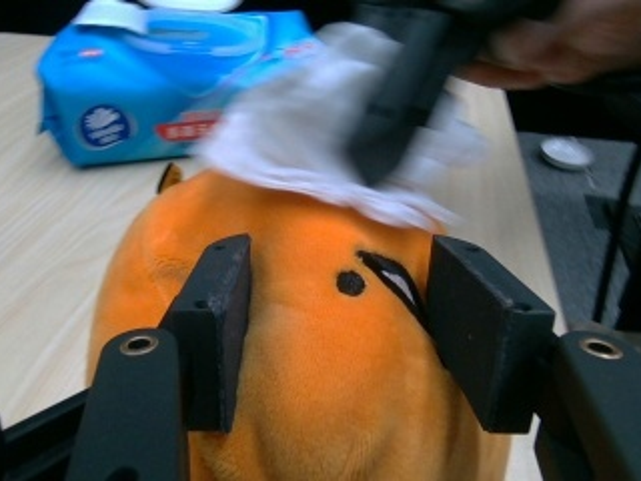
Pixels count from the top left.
Along the camera's viewing axis, the spot at pixel (x=257, y=331) is 3 in out.
In this image, the depth of the spot at pixel (x=331, y=285) is roughly 4 in.
The spot at pixel (x=63, y=315) appears at a camera distance of 8 in.
The depth at the spot at pixel (x=465, y=321) is 3 in.
The distance between the camera and the spot at pixel (x=281, y=97) comes out to 4 in.
The segment joining the spot at pixel (x=281, y=97) and the spot at pixel (x=211, y=63) has a length of 8 in.
